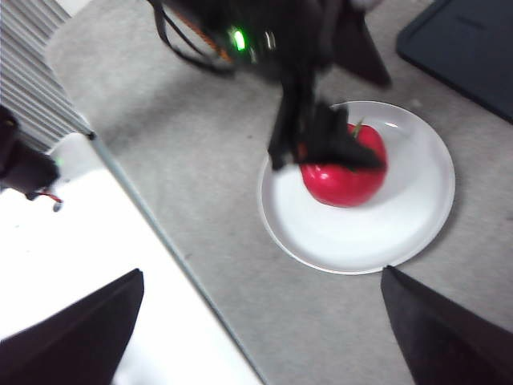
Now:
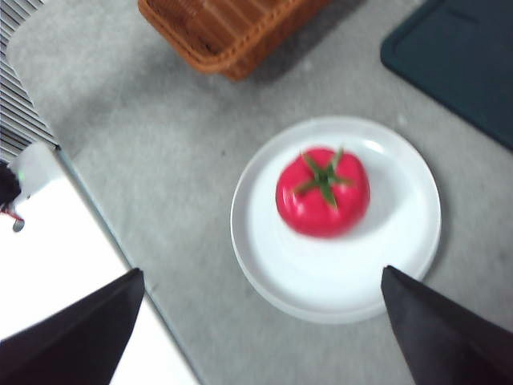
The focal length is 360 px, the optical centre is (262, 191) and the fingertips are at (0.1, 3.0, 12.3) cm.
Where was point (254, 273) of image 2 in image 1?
[281, 238]
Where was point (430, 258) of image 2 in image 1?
[443, 219]
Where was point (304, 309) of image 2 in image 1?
[328, 268]
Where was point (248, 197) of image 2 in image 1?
[274, 174]
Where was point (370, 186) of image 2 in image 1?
[389, 159]
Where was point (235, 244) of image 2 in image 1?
[264, 214]
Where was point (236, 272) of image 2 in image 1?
[264, 239]
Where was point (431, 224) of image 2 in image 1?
[444, 191]
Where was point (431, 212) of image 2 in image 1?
[444, 180]
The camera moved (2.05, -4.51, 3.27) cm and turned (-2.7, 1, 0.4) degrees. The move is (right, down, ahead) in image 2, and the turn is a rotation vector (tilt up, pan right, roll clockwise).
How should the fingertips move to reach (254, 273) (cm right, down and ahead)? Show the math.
In image 1: (281, 238)
Lens distortion: small
With the camera's turn undone = (281, 238) rotated by (2.7, -1, -0.4) degrees = (275, 221)
Shift in y = 221 - 273 = -52 px
Pixels from centre = 221 - 191 = 30 px
Depth = (focal length × move down - pixels from centre × move ahead) / shift = (360 × (-4.51) - 30 × 3.27) / (-52) = (-1623.6 - 98.1) / (-52) = -1721.7 / (-52) = 33.1 cm
Right of the camera = (x - centre x) × depth / focal length = (254 - 262) × 33.1 / 360 = -0.7 cm
Down from the camera = (y - centre y) × depth / focal length = (273 - 191) × 33.1 / 360 = 7.5 cm
From the fingertips = (right, down, depth) - fingertips = (-0.7, 7.5, 33.1) - (0.1, 3.0, 12.3) = (-0.8, 4.5, 20.8) cm
Between the fingers? no
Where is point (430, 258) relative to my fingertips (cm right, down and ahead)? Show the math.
In image 1: (443, 219)
Lens distortion: small
With the camera's turn undone = (443, 219) rotated by (2.7, -1, -0.4) degrees = (435, 201)
Shift in y = 201 - 258 = -57 px
Pixels from centre = 201 - 191 = 10 px
Depth = (focal length × move down - pixels from centre × move ahead) / shift = (360 × (-4.51) - 10 × 3.27) / (-57) = (-1623.6 - 32.7) / (-57) = -1656.3 / (-57) = 29.1 cm
Right of the camera ≈ 13.4 cm
Down from the camera ≈ 5.4 cm
From the fingertips = (right, down, depth) - fingertips = (13.4, 5.4, 29.1) - (0.1, 3.0, 12.3) = (13.3, 2.4, 16.8) cm
Between the fingers? no
